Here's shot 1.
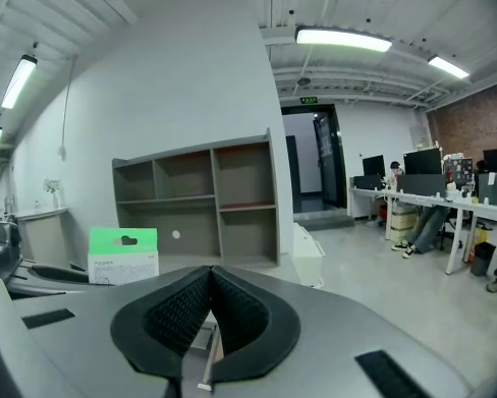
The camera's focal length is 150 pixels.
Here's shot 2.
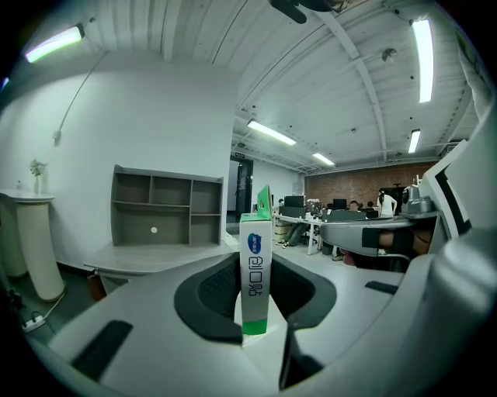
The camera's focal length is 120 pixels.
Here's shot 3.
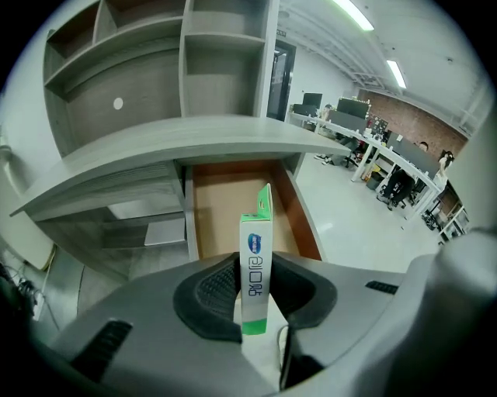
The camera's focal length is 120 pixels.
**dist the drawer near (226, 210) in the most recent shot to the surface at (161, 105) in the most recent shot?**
Approximately 50.8 cm

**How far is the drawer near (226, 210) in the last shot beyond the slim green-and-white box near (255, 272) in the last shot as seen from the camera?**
Approximately 14.3 cm

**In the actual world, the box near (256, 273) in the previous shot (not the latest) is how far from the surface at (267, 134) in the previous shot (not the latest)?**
Approximately 330.3 cm

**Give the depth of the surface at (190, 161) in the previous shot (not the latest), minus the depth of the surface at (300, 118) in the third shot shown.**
-159.6 cm

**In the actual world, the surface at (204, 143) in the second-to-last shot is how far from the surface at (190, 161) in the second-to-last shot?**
Approximately 22.6 cm

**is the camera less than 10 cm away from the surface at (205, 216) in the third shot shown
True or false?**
False

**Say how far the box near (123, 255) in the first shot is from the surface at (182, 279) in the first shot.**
Approximately 8.1 cm

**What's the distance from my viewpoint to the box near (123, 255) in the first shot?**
Approximately 11.1 cm

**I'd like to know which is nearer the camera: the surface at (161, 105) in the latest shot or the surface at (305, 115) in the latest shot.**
The surface at (161, 105) in the latest shot

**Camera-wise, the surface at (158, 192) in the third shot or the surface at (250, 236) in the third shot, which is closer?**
The surface at (250, 236) in the third shot

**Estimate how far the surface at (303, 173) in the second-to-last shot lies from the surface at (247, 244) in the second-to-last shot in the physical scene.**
Approximately 636.8 cm

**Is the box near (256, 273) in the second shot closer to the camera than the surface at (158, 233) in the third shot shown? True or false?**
True

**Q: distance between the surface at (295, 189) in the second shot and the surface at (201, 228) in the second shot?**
Approximately 522.7 cm

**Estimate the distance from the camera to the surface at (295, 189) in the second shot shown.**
Approximately 542.1 cm

